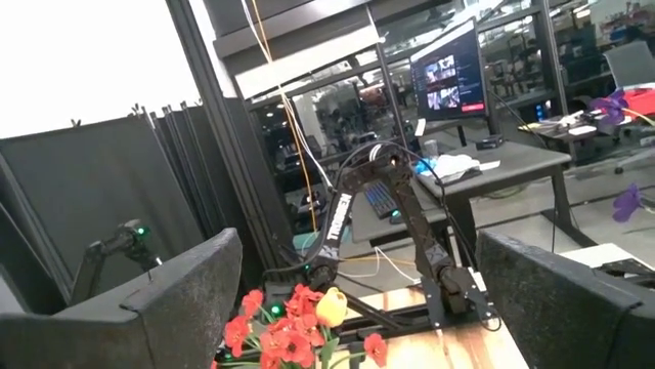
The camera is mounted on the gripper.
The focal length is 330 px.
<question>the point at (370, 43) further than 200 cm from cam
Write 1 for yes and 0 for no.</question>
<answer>1</answer>
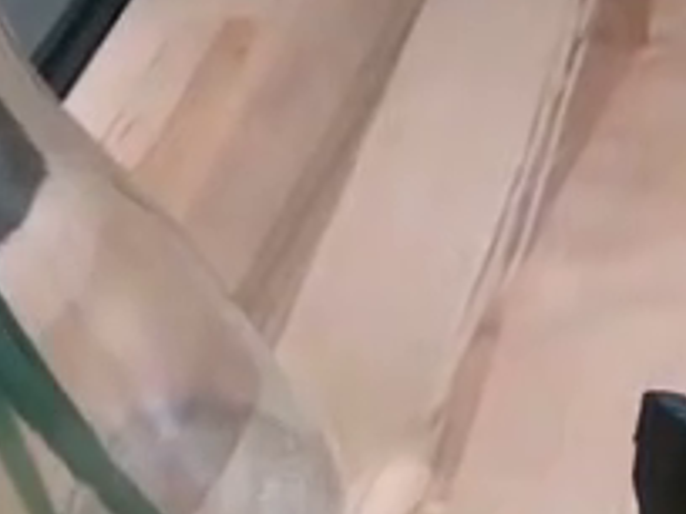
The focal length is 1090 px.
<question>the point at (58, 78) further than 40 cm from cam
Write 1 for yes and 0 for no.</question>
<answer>0</answer>
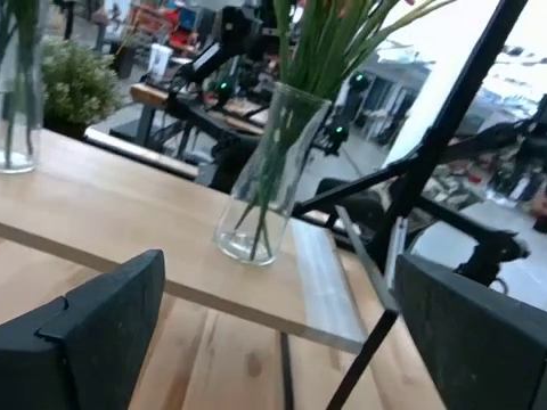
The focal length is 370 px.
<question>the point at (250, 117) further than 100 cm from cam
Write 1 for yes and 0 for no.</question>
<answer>1</answer>
